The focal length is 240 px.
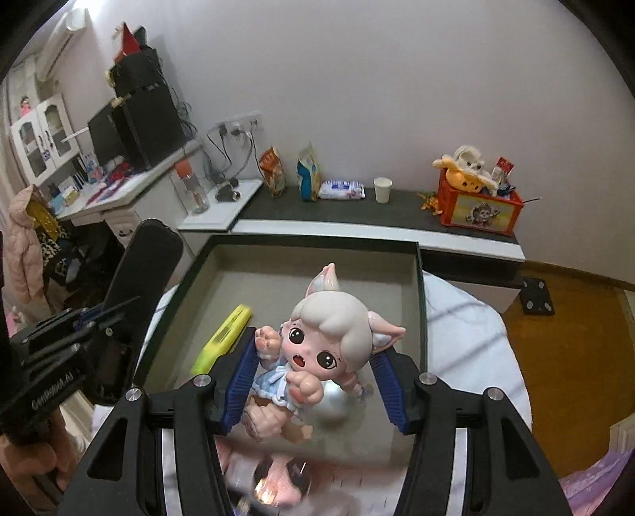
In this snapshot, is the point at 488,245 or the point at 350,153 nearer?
the point at 488,245

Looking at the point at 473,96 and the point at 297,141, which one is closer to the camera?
the point at 473,96

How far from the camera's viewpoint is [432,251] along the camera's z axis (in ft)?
2.551

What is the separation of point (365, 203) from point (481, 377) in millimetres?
861

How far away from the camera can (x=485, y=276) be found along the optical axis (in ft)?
2.560

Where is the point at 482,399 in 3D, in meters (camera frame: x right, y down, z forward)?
(0.058, 0.044, 0.061)

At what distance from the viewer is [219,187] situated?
1151 millimetres

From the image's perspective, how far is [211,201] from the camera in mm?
1090

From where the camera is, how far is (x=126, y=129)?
67.5cm

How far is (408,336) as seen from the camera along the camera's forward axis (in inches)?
9.57

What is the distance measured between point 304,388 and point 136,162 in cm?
119.9

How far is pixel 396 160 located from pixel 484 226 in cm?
45.6

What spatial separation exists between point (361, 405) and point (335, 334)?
6.51 inches

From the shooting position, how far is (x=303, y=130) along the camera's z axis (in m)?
0.925

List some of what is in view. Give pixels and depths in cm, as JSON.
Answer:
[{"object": "doll", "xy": [318, 349], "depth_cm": 9.0}, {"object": "tray", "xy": [422, 302], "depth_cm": 22.2}]

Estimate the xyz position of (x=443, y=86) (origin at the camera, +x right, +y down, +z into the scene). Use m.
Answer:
(0.487, -0.697, 0.620)

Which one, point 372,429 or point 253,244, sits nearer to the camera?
point 372,429

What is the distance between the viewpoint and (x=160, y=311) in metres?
0.320
